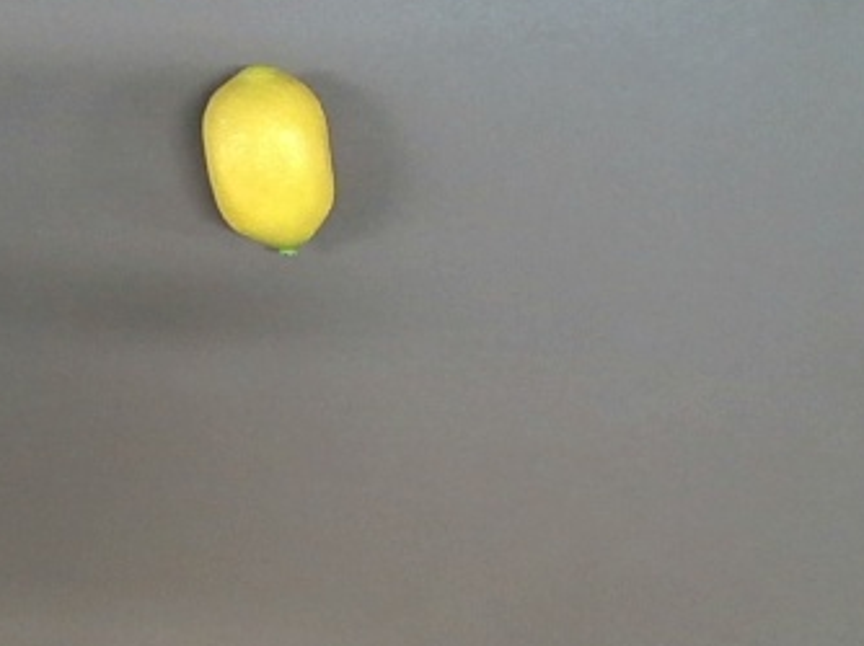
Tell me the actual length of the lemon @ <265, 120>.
Probably 8.6 cm.
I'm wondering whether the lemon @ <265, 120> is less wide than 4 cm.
No.
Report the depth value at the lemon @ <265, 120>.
Roughly 44.9 cm from the viewpoint.
